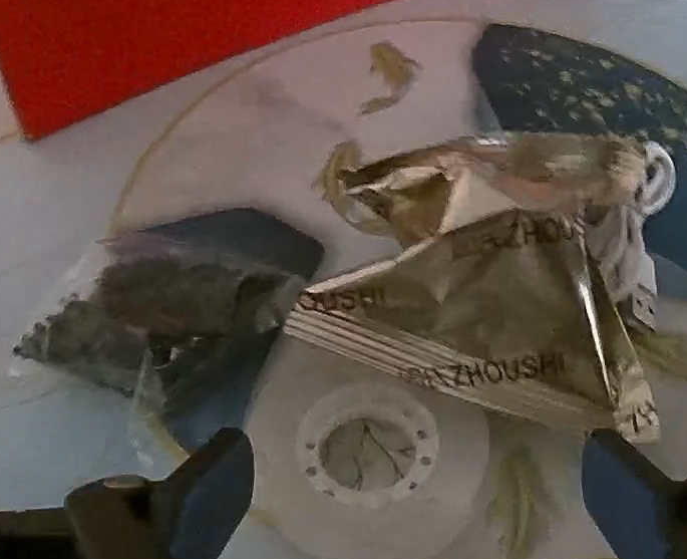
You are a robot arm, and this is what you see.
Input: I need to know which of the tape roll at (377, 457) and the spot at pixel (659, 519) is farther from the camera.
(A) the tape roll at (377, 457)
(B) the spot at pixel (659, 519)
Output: (A) the tape roll at (377, 457)
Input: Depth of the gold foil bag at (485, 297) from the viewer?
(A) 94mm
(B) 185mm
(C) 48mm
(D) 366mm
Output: (B) 185mm
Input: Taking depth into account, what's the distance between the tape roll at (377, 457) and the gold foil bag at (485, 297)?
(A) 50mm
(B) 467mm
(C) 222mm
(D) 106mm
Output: (A) 50mm
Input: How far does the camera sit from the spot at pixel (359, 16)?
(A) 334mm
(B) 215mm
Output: (A) 334mm
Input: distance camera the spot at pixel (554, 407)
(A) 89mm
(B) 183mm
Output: (B) 183mm
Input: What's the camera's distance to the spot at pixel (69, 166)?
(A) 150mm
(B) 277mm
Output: (B) 277mm
